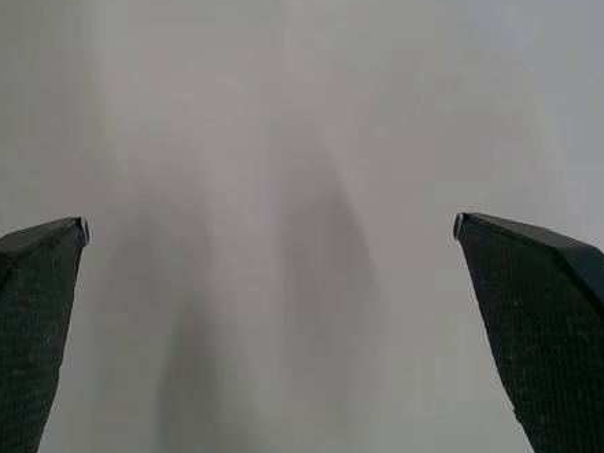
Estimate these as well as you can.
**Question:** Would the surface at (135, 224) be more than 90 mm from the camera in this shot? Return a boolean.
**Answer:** true

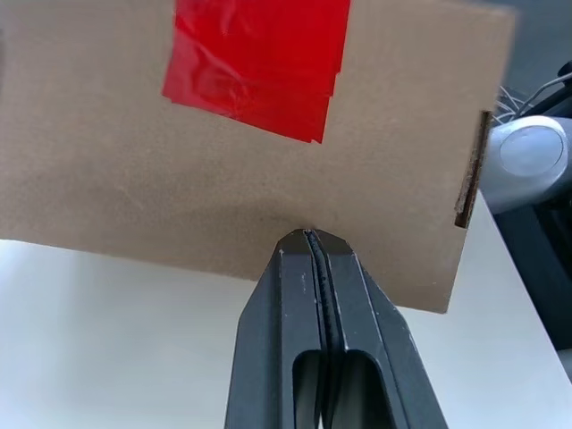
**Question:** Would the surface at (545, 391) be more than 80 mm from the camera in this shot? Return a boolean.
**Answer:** true

